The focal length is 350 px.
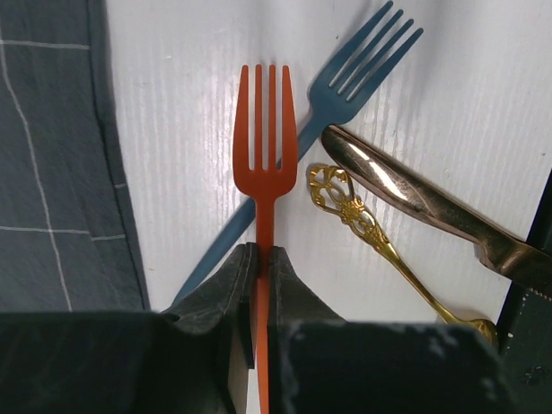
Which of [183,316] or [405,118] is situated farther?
[405,118]

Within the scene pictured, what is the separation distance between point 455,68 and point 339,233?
87 millimetres

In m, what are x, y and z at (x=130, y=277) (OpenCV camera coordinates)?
(-0.078, 0.038, 0.187)

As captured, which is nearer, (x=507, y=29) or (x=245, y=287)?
(x=245, y=287)

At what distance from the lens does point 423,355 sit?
3.1cm

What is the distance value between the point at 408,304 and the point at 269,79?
0.136 meters

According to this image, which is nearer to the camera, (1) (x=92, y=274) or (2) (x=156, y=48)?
(2) (x=156, y=48)

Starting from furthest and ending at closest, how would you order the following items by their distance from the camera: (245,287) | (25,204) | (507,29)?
(25,204)
(507,29)
(245,287)

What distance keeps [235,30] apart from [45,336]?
137 mm

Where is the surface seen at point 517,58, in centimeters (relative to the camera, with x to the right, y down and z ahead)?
(9.7, -6.0, 14.1)

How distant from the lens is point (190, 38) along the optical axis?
5.64 inches

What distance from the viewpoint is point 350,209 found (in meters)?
0.167

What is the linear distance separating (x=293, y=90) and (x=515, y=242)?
0.418 ft

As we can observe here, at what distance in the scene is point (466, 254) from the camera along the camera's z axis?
0.572 ft

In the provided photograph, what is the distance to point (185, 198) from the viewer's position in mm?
170

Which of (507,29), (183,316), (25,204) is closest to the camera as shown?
(183,316)

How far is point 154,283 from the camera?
0.189 meters

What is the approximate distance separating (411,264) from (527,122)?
0.266 feet

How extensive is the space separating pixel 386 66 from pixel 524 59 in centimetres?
5.5

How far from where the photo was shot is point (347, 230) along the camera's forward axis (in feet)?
0.565

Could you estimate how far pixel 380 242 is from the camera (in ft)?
0.566

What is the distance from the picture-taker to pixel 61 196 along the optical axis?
172 mm

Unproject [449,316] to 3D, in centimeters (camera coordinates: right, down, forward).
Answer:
(9.3, 5.9, 18.6)
